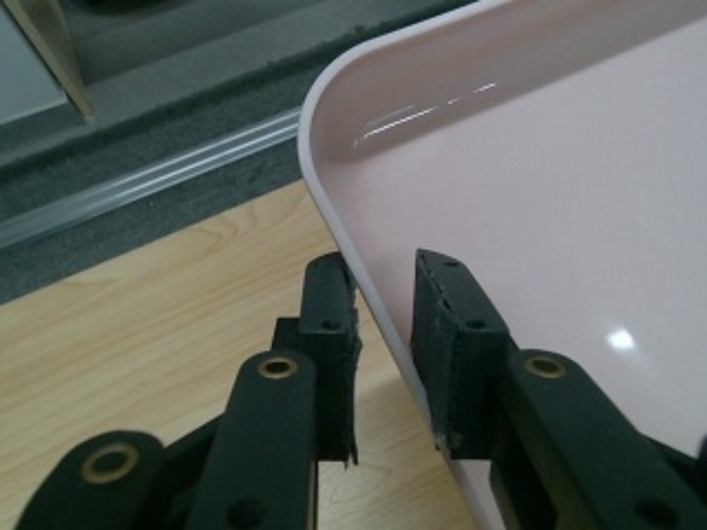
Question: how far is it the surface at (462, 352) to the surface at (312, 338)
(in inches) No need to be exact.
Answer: Roughly 1 inch.

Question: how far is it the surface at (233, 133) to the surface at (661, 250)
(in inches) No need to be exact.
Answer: Roughly 45 inches.

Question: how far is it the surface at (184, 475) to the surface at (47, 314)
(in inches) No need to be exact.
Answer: Roughly 11 inches.

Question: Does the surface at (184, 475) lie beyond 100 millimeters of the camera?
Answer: no

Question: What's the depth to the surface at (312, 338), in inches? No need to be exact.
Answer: 3 inches.

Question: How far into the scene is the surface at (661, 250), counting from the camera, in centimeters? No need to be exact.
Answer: It's 16 centimeters away.

